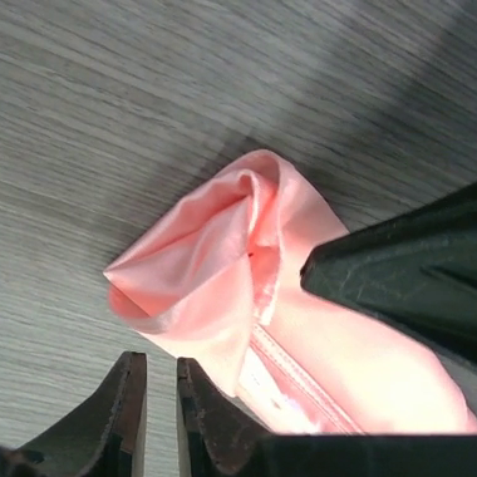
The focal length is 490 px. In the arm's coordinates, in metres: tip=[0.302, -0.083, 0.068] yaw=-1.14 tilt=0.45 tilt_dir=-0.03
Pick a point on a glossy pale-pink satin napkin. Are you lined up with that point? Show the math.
Glossy pale-pink satin napkin: at (207, 285)
Going straight down, the gripper lands at: (139, 309)
Error right in the image: about 0.021 m
Error up in the image: about 0.013 m
Image right, in the arm's axes = (cos(yaw), sin(yaw)) = (cos(-1.14), sin(-1.14)) = (0.418, -0.909)
Image up, in the arm's axes = (-sin(yaw), cos(yaw)) = (0.909, 0.418)
Move = error right * image right + error up * image up = 0.021 * (0.418, -0.909) + 0.013 * (0.909, 0.418) = (0.021, -0.014) m
New position = tip + move = (0.302, -0.083) + (0.021, -0.014) = (0.323, -0.097) m
Distance to move = sqrt(0.021^2 + (-0.014)^2) = 0.025 m
Lined up (within 0.02 m)? 0.025 >= 0.02, so no
